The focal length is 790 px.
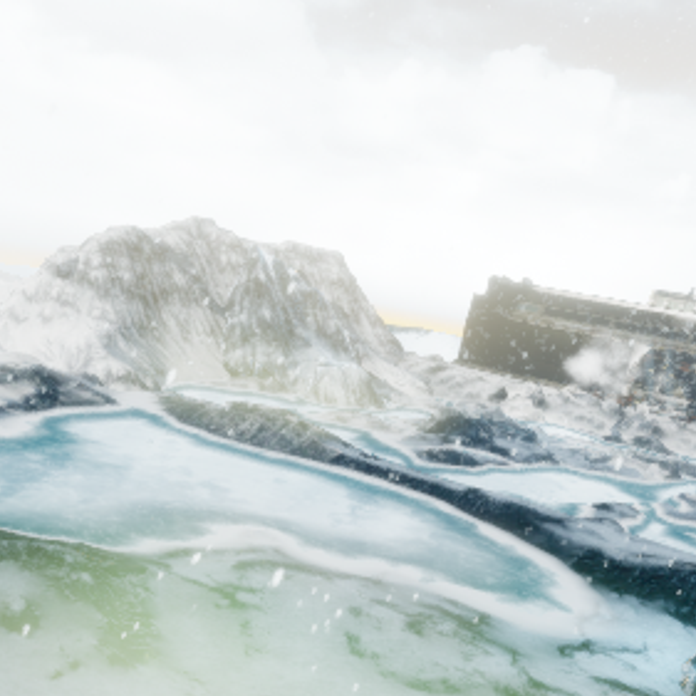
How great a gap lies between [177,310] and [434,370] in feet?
44.6

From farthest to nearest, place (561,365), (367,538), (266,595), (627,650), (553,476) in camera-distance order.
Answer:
(561,365)
(553,476)
(367,538)
(627,650)
(266,595)

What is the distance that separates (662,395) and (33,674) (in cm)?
4252

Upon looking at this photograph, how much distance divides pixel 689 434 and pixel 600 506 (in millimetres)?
15058

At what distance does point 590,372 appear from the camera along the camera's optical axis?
40.7m

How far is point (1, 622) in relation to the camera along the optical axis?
8.77 m

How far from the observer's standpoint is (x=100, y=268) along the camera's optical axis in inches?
1164

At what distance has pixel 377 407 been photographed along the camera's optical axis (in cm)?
3073

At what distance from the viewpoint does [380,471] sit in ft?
68.6

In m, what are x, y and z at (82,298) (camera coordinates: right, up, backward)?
(-9.75, 1.65, -28.84)

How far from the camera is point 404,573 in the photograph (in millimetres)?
14421

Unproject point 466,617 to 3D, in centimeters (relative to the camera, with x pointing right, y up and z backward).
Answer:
(188, -436, -1233)

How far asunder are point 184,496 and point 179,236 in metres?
21.5

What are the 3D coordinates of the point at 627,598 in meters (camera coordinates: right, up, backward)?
(5.26, -4.81, -14.89)

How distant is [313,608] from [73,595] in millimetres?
3609

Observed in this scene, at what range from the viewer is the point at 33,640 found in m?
8.67

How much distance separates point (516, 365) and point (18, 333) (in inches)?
992

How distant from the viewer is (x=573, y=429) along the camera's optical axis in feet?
114

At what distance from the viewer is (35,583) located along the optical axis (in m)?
9.65

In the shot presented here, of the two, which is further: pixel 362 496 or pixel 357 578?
pixel 362 496

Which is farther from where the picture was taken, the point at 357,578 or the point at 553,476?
the point at 553,476

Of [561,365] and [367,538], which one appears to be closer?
[367,538]

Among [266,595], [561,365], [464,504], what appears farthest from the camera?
[561,365]
